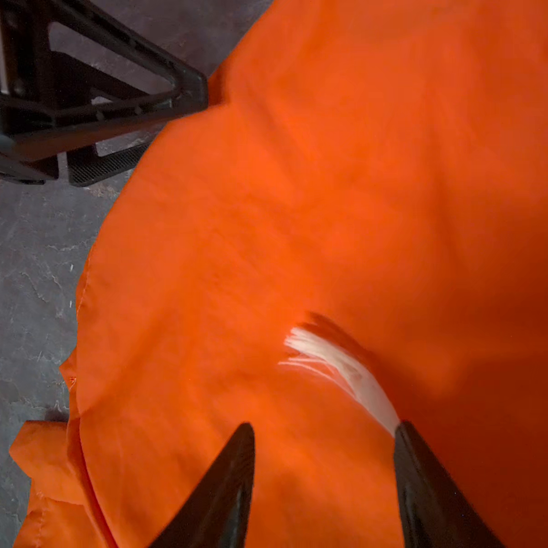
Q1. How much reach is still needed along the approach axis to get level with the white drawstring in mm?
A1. 34 millimetres

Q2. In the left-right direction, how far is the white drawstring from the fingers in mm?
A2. Right: 9 millimetres

